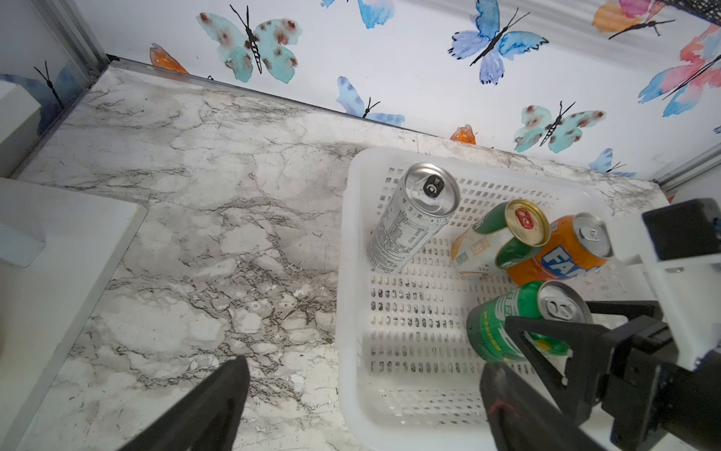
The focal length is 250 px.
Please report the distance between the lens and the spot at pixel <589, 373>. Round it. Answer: Depth: 0.17 m.
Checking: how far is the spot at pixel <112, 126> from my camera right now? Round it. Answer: Around 0.35 m.
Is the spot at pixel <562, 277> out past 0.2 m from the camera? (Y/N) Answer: Y
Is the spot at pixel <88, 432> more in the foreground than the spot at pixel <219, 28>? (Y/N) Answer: Y
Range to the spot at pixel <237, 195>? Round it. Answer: I'd estimate 0.34 m.
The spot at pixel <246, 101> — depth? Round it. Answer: It's about 0.42 m away.
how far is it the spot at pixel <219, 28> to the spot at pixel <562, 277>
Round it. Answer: 0.57 m
